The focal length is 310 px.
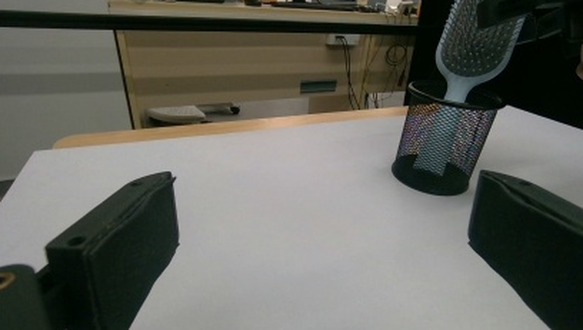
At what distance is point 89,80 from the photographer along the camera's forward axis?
3.854ft

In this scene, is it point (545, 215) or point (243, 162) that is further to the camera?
point (243, 162)

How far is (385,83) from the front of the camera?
1.772m

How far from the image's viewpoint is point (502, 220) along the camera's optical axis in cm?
7.9

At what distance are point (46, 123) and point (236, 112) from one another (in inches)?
46.72

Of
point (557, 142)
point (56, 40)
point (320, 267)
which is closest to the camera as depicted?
point (320, 267)

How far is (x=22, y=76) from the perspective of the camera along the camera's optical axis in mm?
1082

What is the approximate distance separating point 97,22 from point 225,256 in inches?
36.93

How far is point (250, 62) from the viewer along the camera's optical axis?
1424 millimetres

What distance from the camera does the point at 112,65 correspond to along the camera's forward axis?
1185mm

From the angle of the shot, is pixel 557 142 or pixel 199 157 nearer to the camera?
pixel 199 157

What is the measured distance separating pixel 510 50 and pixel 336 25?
970 millimetres

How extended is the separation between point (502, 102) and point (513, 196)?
10.63 inches

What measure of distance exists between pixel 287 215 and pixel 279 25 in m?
0.979

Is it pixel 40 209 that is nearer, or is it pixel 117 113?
pixel 40 209

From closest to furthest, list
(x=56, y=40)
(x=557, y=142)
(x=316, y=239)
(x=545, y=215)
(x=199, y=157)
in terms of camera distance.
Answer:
(x=545, y=215), (x=316, y=239), (x=199, y=157), (x=557, y=142), (x=56, y=40)

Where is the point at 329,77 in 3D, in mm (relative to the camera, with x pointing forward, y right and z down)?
(1623, 197, -456)

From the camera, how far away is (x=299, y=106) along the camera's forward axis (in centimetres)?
207.5

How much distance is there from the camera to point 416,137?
1.029ft

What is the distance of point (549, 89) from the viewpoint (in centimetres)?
95.1

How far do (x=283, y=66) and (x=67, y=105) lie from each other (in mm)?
917

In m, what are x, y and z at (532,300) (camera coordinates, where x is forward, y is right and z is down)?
(0.072, 0.056, 0.032)

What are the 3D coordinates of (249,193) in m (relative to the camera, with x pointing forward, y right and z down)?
(0.301, -0.041, 0.028)
